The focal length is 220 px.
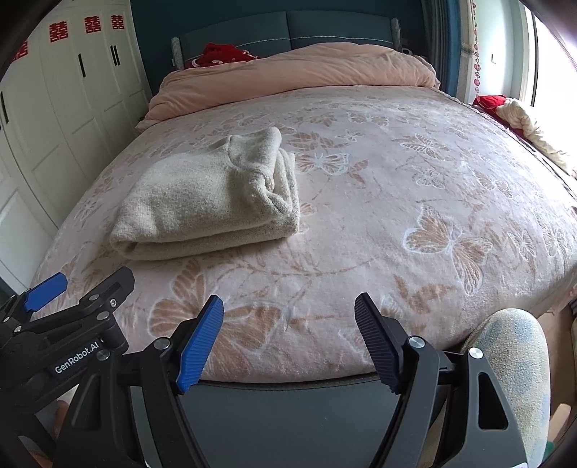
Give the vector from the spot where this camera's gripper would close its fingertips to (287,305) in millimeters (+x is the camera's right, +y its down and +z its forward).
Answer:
(-3, 24, 75)

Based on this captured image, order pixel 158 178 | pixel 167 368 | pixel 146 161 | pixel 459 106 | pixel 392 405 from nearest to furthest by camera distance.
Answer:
pixel 167 368, pixel 392 405, pixel 158 178, pixel 146 161, pixel 459 106

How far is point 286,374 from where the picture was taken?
0.172 meters

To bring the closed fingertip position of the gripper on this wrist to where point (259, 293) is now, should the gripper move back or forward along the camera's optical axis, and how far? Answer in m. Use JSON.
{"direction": "forward", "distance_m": 0.085}

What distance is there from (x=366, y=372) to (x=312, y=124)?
541 mm

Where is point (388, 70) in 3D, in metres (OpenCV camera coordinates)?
(0.564, -0.990, 0.914)

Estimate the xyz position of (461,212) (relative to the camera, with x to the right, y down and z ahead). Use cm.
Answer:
(24.8, -4.1, 25.3)

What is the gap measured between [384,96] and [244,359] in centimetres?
102.1

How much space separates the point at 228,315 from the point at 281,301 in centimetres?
5.4

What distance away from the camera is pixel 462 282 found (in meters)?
0.190

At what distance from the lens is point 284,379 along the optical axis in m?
0.172

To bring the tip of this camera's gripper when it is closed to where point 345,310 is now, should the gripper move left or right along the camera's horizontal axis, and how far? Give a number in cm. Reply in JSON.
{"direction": "right", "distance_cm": 4.9}

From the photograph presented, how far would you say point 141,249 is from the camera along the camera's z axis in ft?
0.794

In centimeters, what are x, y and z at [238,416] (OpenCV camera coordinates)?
(-4.7, 16.0, 15.4)

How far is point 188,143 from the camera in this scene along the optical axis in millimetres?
546

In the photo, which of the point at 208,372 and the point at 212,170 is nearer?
the point at 208,372

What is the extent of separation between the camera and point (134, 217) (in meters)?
0.227

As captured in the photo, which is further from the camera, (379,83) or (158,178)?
(379,83)

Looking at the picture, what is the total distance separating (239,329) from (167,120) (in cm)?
108.1

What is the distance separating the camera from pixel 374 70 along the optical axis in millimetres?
903

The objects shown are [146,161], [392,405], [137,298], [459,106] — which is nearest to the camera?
[392,405]

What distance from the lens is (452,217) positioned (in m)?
0.250

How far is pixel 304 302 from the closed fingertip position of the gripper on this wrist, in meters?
0.080

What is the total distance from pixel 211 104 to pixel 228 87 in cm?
11.0

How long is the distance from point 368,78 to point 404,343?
4.248ft

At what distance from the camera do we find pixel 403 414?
4.3cm

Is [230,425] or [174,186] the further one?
[174,186]
